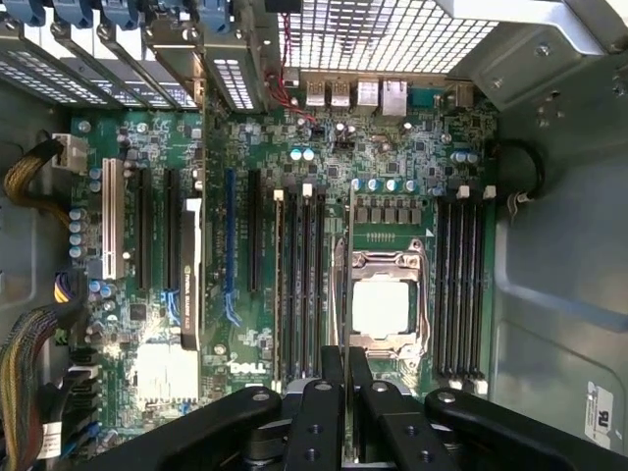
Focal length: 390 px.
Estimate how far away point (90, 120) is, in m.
0.282
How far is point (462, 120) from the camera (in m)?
0.297
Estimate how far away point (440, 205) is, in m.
0.295
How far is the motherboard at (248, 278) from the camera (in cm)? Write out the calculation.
Actual size: about 30.6 cm
Edge pixels: (90, 280), (492, 276)
Size in the image = sqrt((492 - 90)^2 + (280 - 276)^2) = 402 px
Distance from the camera = focal length * actual size / size in the image = 390 * 30.6 / 402 = 29.7 cm
